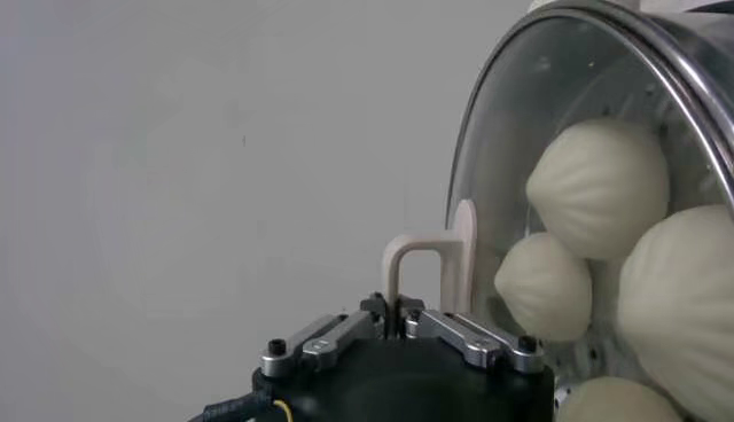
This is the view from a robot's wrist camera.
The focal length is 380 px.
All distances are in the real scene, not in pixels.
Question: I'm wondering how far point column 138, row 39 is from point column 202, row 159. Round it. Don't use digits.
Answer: Nineteen centimetres.

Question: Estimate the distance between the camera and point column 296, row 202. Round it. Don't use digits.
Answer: Fifty-one centimetres.

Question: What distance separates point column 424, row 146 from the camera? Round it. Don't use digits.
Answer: Fifty-one centimetres.

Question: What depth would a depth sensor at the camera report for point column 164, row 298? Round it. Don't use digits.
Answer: Fifty-three centimetres.

